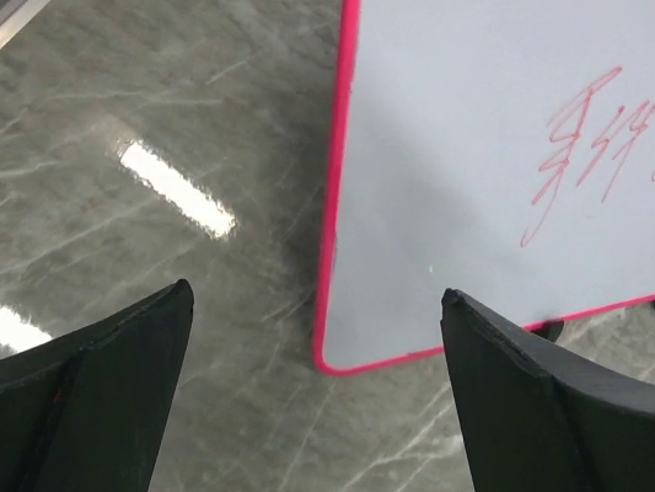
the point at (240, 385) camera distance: 30.8 cm
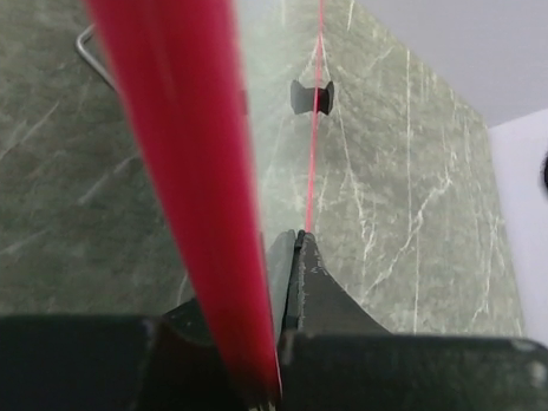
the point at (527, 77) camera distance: 76.1 cm
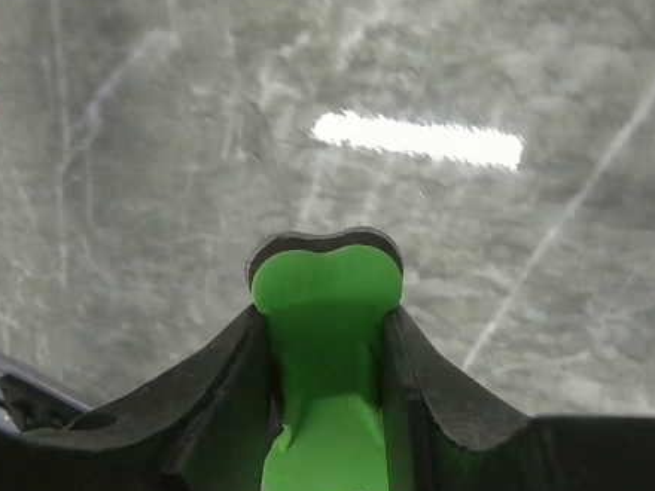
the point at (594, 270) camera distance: 22.4 cm
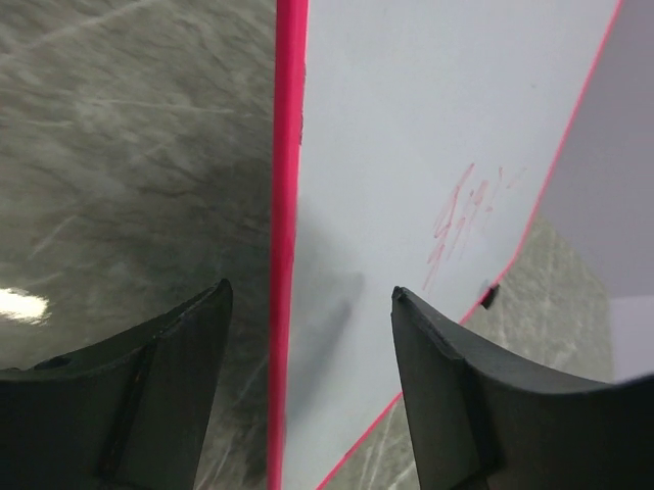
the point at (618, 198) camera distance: 60.8 cm
